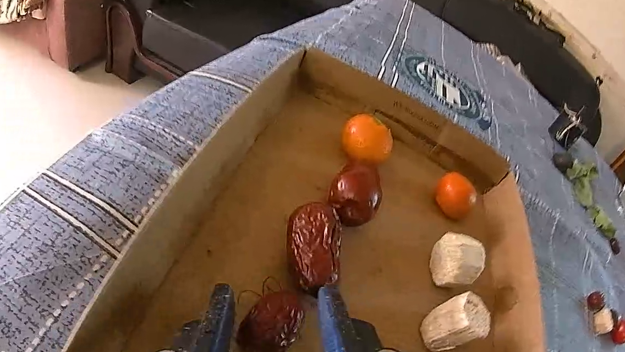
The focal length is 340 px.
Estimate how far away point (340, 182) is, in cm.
17.2
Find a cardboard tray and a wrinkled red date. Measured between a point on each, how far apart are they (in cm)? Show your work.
Cardboard tray: pixel (191, 188), depth ≈ 14.3 cm
Wrinkled red date: pixel (271, 325), depth ≈ 12.5 cm
Offset in the image plane ≈ 6.4 cm
Depth offset = 14.3 − 12.5 = 1.8 cm
Straight-line distance = √(offset in the image plane² + depth offset²) = √(6.4² + 1.8²) = 6.6 cm
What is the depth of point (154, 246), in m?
0.124
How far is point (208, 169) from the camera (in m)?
0.153
